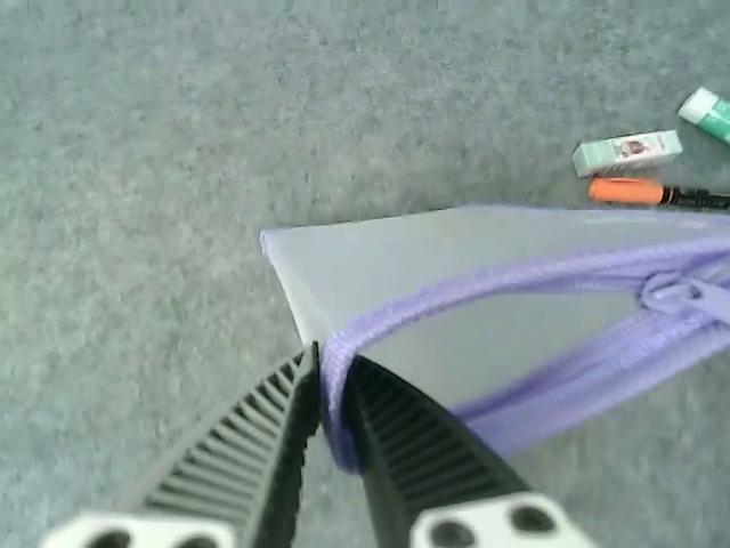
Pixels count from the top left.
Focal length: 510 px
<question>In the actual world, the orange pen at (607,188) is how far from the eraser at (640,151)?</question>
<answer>1.2 inches.</answer>
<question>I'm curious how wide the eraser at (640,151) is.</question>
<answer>0.8 inches.</answer>
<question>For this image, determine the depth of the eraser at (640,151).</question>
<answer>12.4 inches.</answer>
